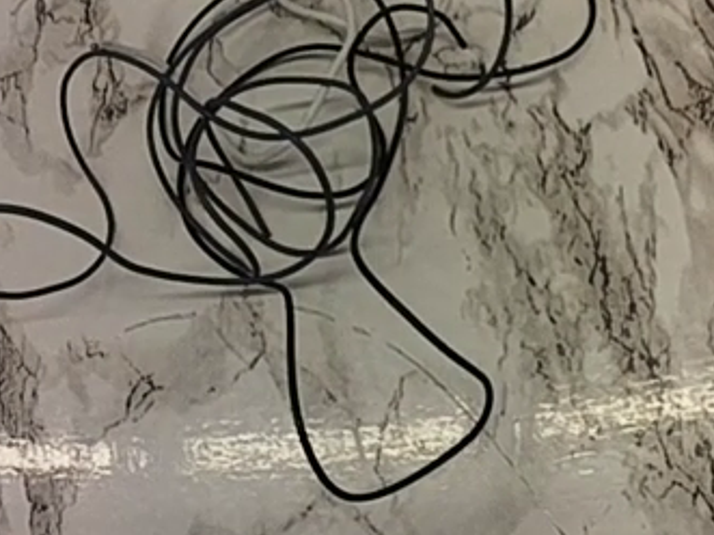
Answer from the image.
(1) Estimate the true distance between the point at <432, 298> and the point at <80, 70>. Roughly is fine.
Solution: 14 cm
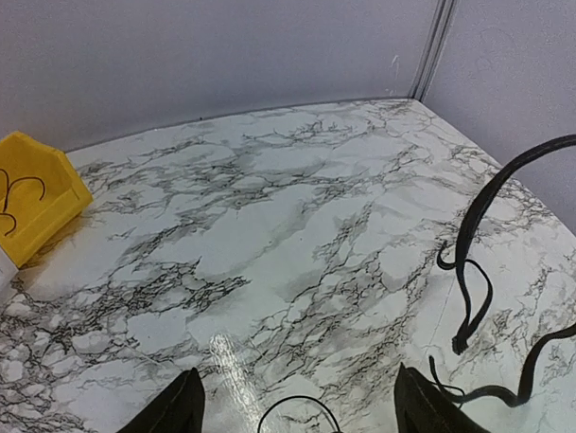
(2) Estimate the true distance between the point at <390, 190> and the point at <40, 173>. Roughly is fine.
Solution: 48 cm
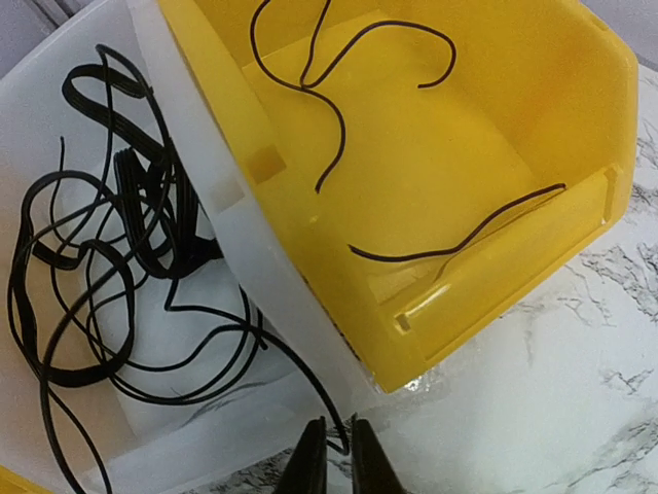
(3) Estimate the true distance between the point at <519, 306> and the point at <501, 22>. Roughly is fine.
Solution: 12 cm
